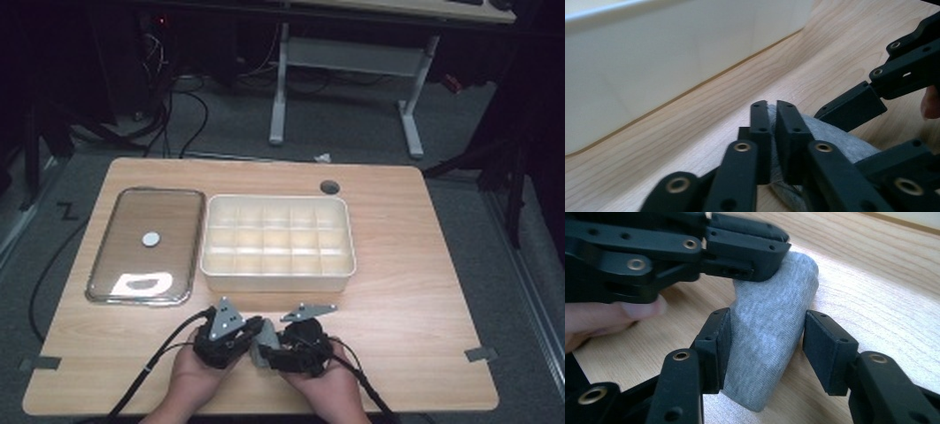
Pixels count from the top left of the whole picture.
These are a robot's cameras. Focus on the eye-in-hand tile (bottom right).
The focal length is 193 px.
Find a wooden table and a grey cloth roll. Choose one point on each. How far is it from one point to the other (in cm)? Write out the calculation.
Wooden table: pixel (883, 278), depth: about 11.7 cm
Grey cloth roll: pixel (770, 340), depth: about 8.5 cm
Gap in the image plane: about 8.1 cm
Depth gap = 11.7 - 8.5 = 3.2 cm
Total distance = sqrt(gap in the image plane^2 + depth gap^2) = sqrt(8.1^2 + 3.2^2) = 8.7 cm
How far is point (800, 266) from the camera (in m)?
0.095
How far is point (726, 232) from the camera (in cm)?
8.5
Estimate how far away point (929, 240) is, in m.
0.118
